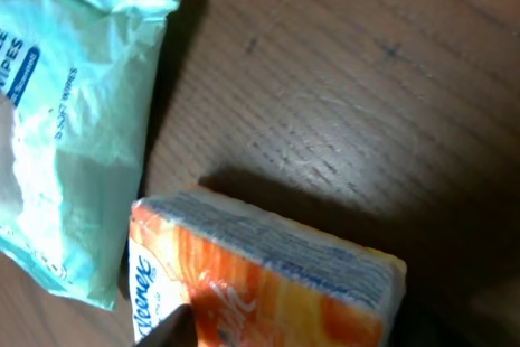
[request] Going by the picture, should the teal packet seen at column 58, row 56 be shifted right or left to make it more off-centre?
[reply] left
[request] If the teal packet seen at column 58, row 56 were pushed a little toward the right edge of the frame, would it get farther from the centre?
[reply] no
